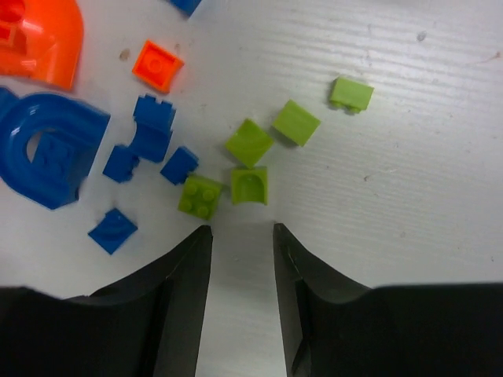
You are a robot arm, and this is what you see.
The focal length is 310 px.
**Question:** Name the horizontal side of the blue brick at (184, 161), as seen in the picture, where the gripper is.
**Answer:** right

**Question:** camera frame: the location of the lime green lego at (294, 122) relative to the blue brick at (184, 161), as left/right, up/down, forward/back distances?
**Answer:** 1.9 inches to the right; 0.6 inches up; 0.6 inches back

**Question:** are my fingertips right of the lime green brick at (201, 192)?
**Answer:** yes

